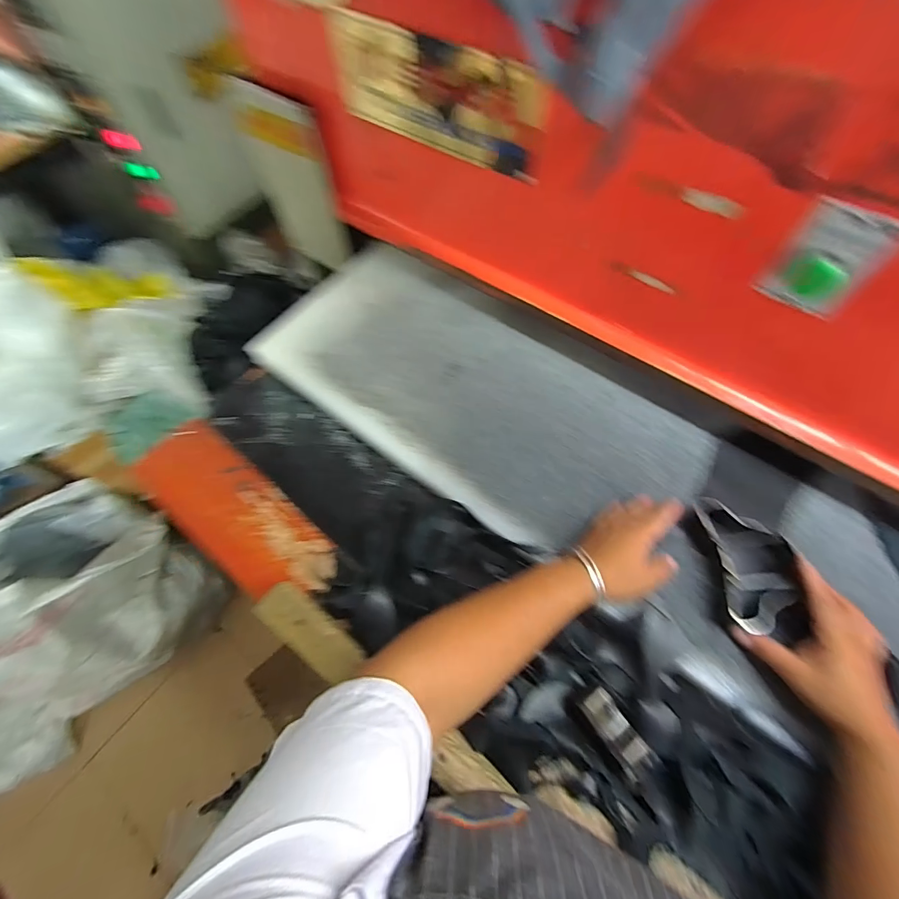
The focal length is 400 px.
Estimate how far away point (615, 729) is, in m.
0.397
